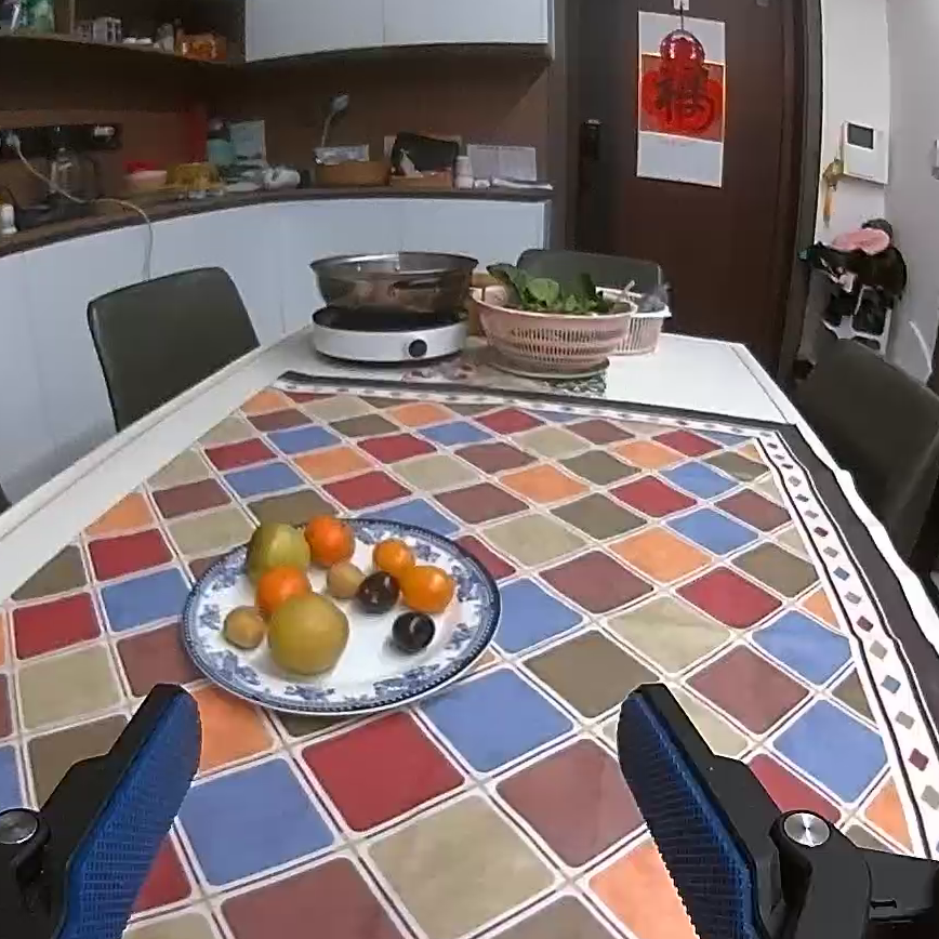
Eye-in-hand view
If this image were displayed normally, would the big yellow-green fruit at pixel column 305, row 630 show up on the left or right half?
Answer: left
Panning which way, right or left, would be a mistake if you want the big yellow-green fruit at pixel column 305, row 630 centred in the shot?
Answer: right
